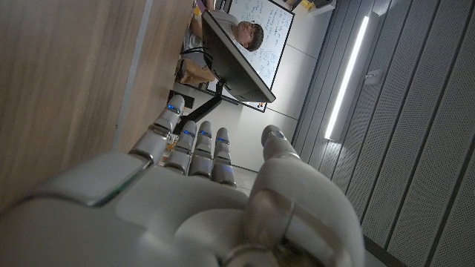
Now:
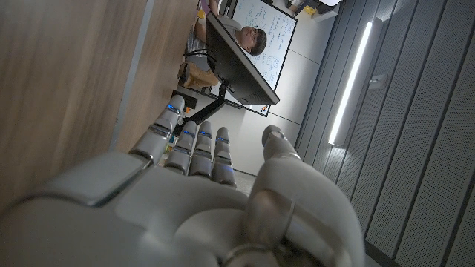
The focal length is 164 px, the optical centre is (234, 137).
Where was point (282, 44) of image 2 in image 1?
[279, 38]
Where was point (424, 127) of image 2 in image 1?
[417, 122]
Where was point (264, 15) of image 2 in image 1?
[261, 9]
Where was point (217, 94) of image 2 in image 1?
[214, 90]
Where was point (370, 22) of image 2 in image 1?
[367, 16]
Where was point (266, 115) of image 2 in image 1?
[263, 110]
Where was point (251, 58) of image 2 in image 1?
[248, 54]
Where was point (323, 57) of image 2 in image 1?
[320, 52]
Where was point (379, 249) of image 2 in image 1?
[372, 240]
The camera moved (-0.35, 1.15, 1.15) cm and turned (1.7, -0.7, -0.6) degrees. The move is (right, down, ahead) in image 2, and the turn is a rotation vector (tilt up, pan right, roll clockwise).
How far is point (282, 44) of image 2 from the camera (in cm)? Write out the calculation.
Match in image 1: (279, 38)
Lens distortion: small, but non-square pixels can throw off triangulation
Estimated depth ≈ 204.0 cm
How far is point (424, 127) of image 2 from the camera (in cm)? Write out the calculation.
Match in image 1: (417, 122)
Lens distortion: small
Without the rotation = (417, 122) rotated by (-1.7, 0.7, 0.6) degrees = (421, 129)
Shift in x = 421 − 424 = -3 px, too small to triangulate
Estimated depth ≈ 114.1 cm
